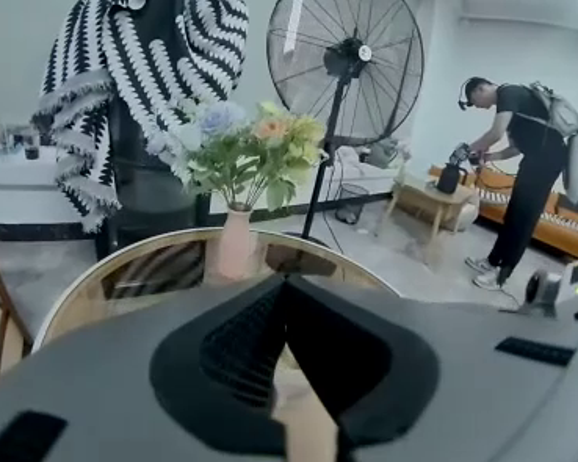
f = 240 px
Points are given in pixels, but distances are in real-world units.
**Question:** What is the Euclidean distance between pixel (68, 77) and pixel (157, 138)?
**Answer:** ~14.3 inches

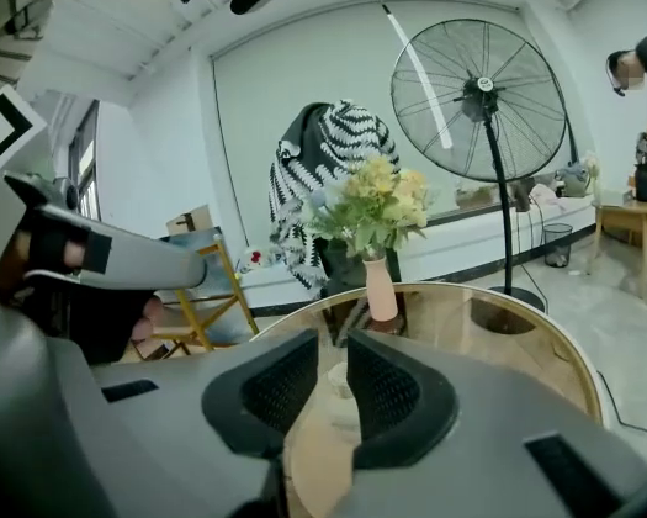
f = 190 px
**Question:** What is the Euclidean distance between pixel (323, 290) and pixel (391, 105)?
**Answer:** ~52.2 inches

